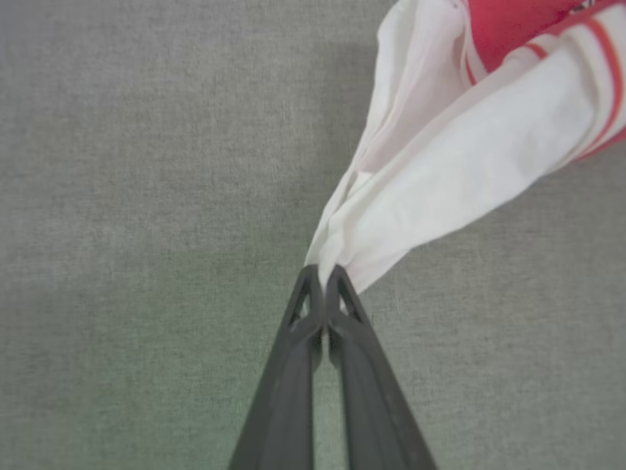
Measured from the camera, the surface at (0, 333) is 0.16m away.
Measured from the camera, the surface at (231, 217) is 0.17m away.
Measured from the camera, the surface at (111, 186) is 0.17m away.
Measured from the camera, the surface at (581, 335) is 0.15m away.
